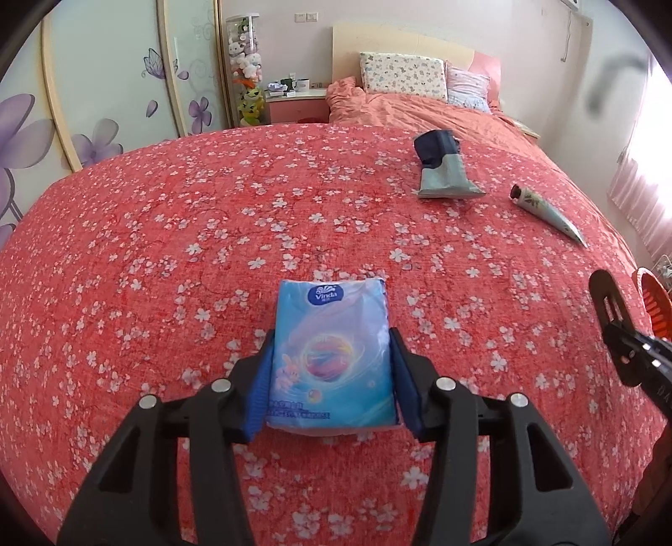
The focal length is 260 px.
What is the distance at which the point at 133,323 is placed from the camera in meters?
0.128

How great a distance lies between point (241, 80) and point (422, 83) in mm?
1354

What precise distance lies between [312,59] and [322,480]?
226.6 cm

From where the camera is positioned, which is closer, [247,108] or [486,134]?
[486,134]

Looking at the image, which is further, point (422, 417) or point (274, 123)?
point (274, 123)

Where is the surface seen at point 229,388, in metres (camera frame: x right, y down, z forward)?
(-0.033, 0.036, 0.070)

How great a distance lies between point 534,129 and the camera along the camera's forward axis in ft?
6.071

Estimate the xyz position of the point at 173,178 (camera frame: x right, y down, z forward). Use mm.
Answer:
(-184, -109, 238)

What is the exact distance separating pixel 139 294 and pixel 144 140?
1.224 meters

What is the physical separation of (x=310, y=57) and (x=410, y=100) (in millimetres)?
878

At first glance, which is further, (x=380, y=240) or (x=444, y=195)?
(x=444, y=195)

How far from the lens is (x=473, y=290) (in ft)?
0.502

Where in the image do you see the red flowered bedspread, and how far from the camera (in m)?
(168, 261), 0.161 m

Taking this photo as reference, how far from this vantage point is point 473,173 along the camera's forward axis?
0.845 ft

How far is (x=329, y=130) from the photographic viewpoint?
1.038ft

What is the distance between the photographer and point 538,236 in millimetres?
195

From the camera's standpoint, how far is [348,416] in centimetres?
8.5

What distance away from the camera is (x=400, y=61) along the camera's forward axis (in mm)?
1365
